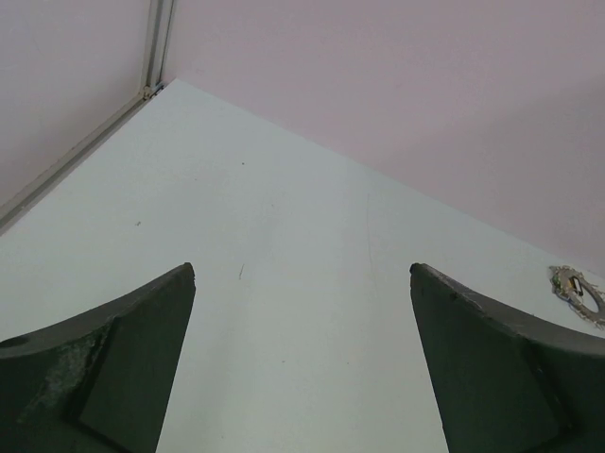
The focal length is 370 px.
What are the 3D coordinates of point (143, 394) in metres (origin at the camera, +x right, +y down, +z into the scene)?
(-0.046, 0.047, 0.103)

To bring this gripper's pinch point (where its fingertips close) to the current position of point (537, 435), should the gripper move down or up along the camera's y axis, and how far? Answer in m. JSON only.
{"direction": "down", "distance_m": 0.023}

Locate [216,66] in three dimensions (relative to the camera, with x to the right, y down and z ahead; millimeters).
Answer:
(-163, -300, 675)

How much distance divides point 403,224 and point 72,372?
646mm

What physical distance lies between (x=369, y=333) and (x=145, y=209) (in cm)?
32.3

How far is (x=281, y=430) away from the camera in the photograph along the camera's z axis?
34.6 cm

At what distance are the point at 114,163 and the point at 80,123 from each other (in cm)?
10.1

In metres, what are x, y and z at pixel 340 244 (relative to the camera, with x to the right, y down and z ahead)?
(0.053, 0.024, 0.564)

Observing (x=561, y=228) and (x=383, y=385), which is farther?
(x=561, y=228)

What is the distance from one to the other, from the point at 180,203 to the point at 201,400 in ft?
0.835

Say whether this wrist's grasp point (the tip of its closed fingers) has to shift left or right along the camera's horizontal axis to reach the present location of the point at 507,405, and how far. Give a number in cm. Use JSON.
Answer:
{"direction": "right", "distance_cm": 4.6}

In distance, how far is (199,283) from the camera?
1.370ft

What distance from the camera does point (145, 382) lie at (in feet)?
0.340

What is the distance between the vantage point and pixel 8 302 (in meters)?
0.324

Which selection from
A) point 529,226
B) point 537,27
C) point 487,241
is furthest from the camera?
point 529,226

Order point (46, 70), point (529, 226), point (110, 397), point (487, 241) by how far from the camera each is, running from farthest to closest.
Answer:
point (529, 226) → point (487, 241) → point (46, 70) → point (110, 397)

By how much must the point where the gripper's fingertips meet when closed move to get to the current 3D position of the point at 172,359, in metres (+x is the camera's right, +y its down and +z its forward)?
(-0.044, 0.027, -0.024)

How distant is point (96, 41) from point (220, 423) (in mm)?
496

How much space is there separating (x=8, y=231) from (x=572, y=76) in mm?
822

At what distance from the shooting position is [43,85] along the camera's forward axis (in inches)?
16.52

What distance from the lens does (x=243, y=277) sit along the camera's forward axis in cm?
44.8

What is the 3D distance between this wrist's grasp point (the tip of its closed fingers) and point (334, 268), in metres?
0.379

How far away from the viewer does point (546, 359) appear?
2.61 inches

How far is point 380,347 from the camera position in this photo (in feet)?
1.519

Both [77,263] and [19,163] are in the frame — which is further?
[19,163]

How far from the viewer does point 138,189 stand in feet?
1.558
